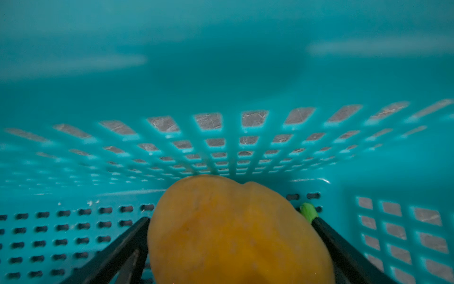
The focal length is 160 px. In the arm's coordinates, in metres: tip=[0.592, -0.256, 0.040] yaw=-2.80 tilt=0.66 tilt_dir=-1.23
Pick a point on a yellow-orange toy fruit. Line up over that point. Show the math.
Yellow-orange toy fruit: at (235, 231)
Where the gripper would land: (228, 228)
Error right in the image ~ 0.002 m
Error up in the image ~ 0.010 m
Image right, in the arm's axes = (cos(yaw), sin(yaw)) = (cos(-2.80), sin(-2.80)) = (-0.942, -0.335)
Image up, in the arm's axes = (-sin(yaw), cos(yaw)) = (0.335, -0.942)
Move = error right * image right + error up * image up = 0.002 * (-0.942, -0.335) + 0.010 * (0.335, -0.942) = (0.001, -0.010) m
Goal = tip + move = (0.592, -0.256) + (0.001, -0.010) = (0.593, -0.266) m
Distance to move = sqrt(0.001**2 + (-0.010)**2) = 0.010 m
Lined up before the move (within 0.02 m)? 0.010 < 0.02, so yes
